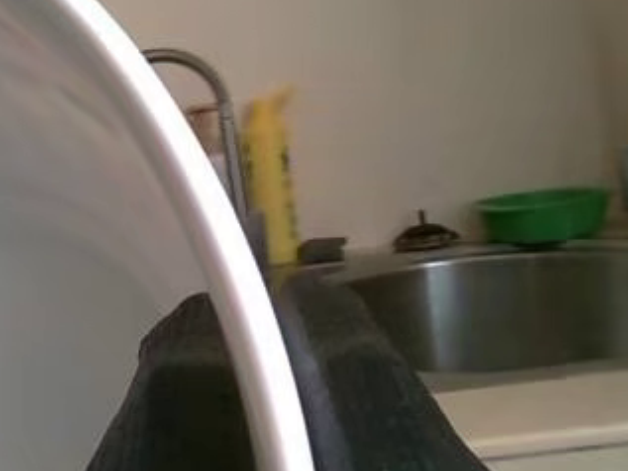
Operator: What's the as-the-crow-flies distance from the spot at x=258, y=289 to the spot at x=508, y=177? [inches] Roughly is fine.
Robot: That's roughly 37 in.
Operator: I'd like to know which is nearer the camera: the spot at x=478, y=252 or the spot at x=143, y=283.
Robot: The spot at x=143, y=283 is nearer the lens.
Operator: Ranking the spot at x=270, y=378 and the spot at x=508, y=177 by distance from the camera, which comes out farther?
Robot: The farther one is the spot at x=508, y=177.
